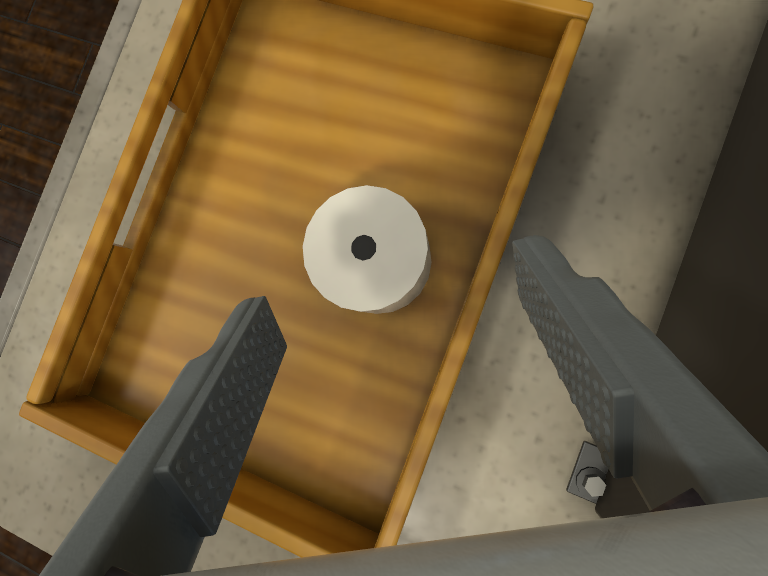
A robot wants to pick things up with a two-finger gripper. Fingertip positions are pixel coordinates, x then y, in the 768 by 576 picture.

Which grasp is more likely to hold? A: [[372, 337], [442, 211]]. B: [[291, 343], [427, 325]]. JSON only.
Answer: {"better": "A", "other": "slips"}

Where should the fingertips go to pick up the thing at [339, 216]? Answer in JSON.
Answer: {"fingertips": [[321, 309], [425, 202]]}

